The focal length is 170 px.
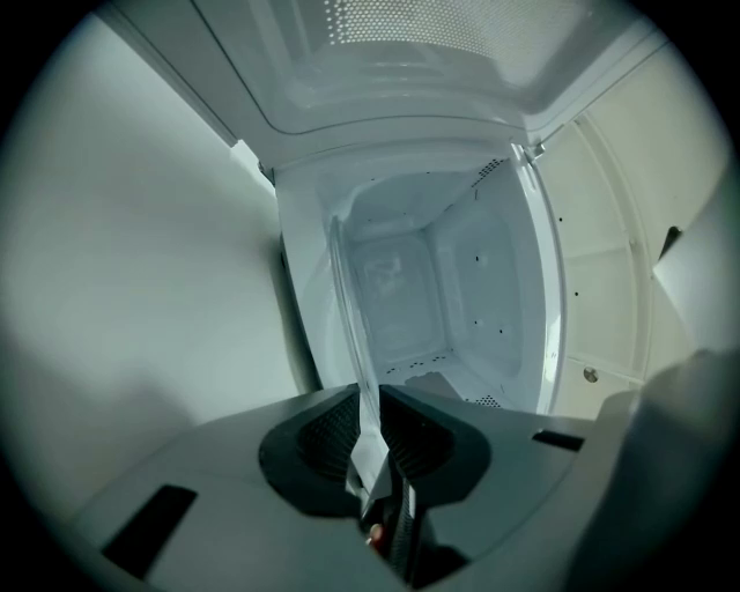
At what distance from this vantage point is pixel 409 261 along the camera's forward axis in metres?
0.378

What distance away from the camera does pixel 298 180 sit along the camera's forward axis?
0.341ft

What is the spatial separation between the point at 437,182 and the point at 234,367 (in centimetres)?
23.4

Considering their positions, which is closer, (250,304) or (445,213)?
(250,304)

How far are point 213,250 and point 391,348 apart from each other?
1.241 feet

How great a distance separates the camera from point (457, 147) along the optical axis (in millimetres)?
101

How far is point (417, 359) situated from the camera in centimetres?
38.5

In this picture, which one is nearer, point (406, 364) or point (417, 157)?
point (417, 157)

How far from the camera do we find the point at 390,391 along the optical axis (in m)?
0.090

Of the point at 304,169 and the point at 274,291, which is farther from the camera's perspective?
the point at 274,291

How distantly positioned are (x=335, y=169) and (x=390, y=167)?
41mm

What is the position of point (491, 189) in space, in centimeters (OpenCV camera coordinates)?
(12.8, -11.3, 14.5)

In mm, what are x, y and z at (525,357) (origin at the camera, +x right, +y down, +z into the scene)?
(188, 75, 164)

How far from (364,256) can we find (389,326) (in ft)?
0.551

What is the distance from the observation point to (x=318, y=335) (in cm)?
12.4

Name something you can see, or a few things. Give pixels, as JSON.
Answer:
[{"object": "turntable plate", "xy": [353, 306]}]

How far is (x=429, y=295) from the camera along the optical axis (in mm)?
382

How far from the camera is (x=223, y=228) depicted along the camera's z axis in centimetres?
8.0
